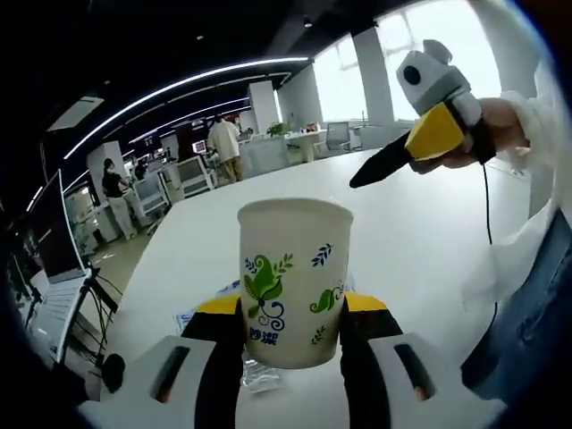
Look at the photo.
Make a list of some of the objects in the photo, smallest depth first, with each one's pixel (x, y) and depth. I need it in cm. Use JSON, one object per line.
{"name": "office chair", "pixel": [337, 142], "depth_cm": 293.5}
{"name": "white desk", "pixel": [307, 141], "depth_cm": 347.5}
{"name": "green potted plant", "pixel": [276, 129], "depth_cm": 353.7}

